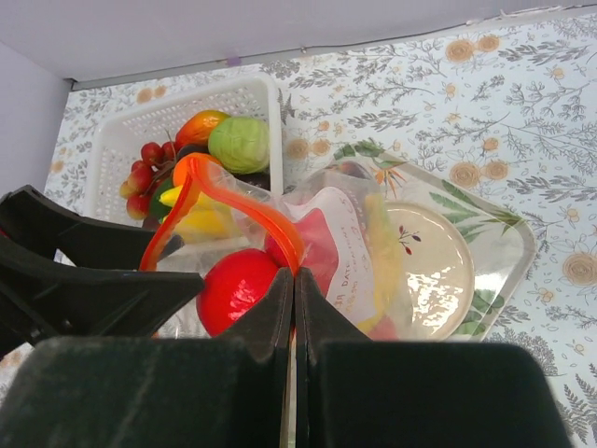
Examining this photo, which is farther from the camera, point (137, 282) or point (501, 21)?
point (501, 21)

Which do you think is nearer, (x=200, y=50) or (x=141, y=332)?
(x=141, y=332)

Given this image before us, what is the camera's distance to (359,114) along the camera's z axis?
0.590 meters

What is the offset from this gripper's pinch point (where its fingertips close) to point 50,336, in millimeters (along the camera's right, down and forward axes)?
(-131, 39, 44)

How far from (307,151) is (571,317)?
0.427 metres

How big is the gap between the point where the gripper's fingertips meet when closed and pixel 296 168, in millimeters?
472

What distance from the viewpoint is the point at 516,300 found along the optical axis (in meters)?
0.458

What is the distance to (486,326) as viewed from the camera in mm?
450

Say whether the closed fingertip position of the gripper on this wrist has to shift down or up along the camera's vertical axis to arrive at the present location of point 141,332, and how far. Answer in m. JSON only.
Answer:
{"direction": "down", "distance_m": 0.047}

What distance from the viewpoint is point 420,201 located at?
521 millimetres

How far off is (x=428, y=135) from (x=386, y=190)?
0.342ft

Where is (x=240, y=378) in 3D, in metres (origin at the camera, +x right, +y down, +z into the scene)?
(-0.006, 0.016, 0.038)

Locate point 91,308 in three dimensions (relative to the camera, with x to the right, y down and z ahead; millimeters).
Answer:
(-119, 46, 208)

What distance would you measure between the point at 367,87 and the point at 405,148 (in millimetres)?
128

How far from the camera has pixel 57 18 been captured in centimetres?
67.2

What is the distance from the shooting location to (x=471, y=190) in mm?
505

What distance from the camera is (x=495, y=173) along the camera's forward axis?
50.0 cm

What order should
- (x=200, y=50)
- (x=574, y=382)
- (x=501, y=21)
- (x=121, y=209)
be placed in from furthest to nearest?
(x=200, y=50) > (x=121, y=209) > (x=501, y=21) > (x=574, y=382)

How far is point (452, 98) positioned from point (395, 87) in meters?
0.090

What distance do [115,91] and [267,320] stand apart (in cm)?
88.2

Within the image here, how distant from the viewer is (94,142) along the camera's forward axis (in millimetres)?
630

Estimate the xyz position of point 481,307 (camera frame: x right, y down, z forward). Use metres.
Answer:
(0.233, 0.101, 0.464)

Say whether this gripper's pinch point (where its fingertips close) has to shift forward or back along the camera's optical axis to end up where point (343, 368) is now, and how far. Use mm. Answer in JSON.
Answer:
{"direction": "back", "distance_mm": 117}

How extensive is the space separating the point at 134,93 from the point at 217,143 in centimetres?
38.5

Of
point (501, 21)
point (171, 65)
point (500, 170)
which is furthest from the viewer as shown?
point (171, 65)

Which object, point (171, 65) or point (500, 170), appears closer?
point (500, 170)

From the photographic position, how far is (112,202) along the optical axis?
0.636 m
